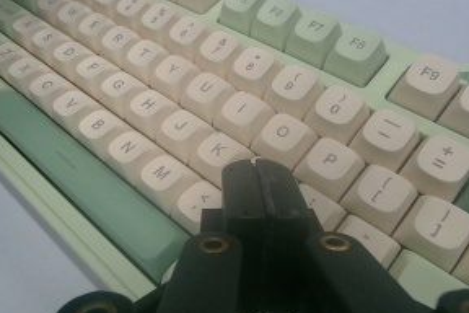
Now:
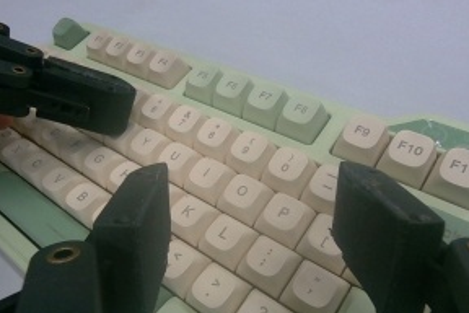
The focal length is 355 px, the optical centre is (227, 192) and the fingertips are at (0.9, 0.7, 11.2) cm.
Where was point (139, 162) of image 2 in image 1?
[163, 92]
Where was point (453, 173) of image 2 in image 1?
out of view
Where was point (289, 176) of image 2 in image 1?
[338, 120]
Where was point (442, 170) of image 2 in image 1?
out of view
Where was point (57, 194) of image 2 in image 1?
[69, 120]
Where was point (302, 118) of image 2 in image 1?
[358, 54]
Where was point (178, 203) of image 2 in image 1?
[207, 140]
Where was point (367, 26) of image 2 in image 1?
out of view
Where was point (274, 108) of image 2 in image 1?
[325, 41]
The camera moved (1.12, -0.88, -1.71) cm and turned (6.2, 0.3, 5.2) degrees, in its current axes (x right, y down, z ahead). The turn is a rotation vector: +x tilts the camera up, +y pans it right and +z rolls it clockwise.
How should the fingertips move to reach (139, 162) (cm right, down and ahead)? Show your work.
Match in image 1: (163, 92)
Lens distortion: small
With the camera's turn undone = (163, 92) rotated by (-6.2, -0.3, -5.2) degrees = (156, 138)
Shift in y = 138 - 162 = -24 px
Pixels from centre = 138 - 192 = -54 px
Depth = (focal length × move down - pixels from centre × move ahead) / shift = (355 × (-0.88) - (-54) × (-1.71)) / (-24) = (-312.4 - 92.34) / (-24) = -404.74 / (-24) = 16.9 cm
Right of the camera = (x - centre x) × depth / focal length = (139 - 227) × 16.9 / 355 = -4.2 cm
Down from the camera = (y - centre y) × depth / focal length = (162 - 192) × 16.9 / 355 = -1.4 cm
Offset = (right, down, depth) - fingertips = (-4.2, -1.4, 16.9) - (0.9, 0.7, 11.2) = (-5.1, -2.1, 5.7) cm
Would closing now pinch that exact spot? no
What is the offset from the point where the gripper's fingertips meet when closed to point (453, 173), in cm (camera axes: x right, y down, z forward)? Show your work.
Match in image 1: out of view, so can't triangulate
Depth ≈ 12.5 cm
Right of the camera = (x - centre x) × depth / focal length = (453 - 227) × 12.5 / 355 = 8.0 cm
Down from the camera = (y - centre y) × depth / focal length = (173 - 192) × 12.5 / 355 = -0.7 cm
Offset = (right, down, depth) - fingertips = (8.0, -0.7, 12.5) - (0.9, 0.7, 11.2) = (7.1, -1.4, 1.3) cm
Would closing now pinch that exact spot? no
